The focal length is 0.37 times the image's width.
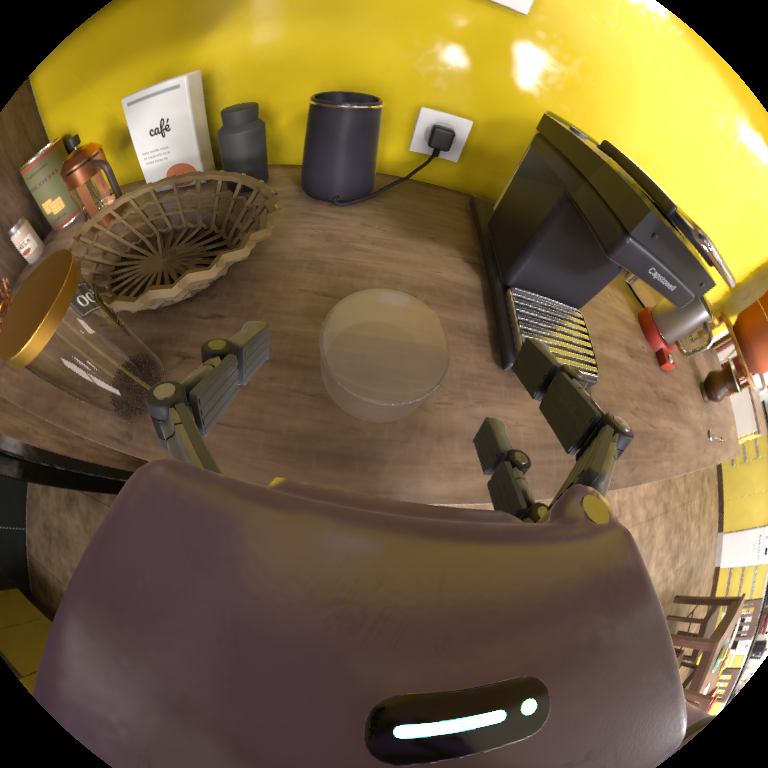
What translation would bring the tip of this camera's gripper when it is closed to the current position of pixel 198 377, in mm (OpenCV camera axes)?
(-70, 6, -59)

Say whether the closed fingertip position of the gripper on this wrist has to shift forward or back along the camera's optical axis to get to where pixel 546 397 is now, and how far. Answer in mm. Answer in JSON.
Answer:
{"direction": "back", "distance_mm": 39}

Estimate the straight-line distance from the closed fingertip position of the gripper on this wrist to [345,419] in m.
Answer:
0.104

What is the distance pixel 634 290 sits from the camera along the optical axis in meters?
0.455

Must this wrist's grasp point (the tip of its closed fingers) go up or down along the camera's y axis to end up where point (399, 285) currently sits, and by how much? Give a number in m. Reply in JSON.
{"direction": "up", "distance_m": 0.101}

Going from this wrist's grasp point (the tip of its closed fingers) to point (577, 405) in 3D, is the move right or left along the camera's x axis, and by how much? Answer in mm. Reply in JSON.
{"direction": "right", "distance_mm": 69}

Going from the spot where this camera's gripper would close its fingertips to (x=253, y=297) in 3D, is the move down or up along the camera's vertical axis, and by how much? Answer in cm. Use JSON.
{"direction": "up", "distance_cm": 8.1}

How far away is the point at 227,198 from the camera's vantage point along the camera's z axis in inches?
12.69

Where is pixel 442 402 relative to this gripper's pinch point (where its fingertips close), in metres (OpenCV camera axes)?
(0.052, 0.026, 0.112)

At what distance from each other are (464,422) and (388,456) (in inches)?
3.11

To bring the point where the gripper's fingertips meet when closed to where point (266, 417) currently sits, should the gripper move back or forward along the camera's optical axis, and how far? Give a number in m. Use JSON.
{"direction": "forward", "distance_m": 0.078}

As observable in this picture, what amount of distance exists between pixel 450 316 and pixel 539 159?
21.6 centimetres

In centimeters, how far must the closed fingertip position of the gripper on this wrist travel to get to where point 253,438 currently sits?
14.2

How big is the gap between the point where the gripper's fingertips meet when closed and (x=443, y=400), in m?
0.127

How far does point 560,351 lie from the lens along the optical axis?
0.902 ft

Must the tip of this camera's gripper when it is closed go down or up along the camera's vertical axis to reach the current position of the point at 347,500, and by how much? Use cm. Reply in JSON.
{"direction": "down", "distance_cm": 2.6}

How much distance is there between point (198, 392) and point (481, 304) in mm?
310

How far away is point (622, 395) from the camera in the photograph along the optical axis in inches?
12.45

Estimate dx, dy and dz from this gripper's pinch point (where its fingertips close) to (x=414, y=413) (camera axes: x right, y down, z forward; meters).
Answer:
(0.025, 0.035, 0.103)

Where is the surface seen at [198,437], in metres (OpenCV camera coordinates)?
(-0.052, 0.015, 0.066)
